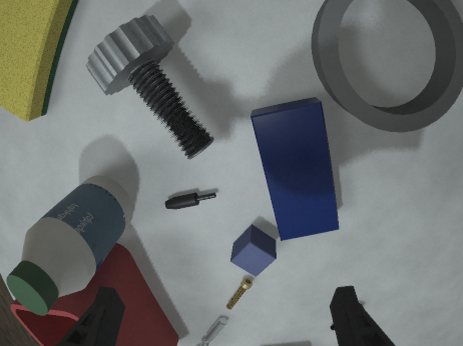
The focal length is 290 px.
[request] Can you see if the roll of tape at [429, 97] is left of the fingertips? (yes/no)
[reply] No
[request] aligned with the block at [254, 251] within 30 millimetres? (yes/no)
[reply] No
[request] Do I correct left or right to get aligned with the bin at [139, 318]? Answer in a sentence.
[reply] It's left for the bin at [139, 318].
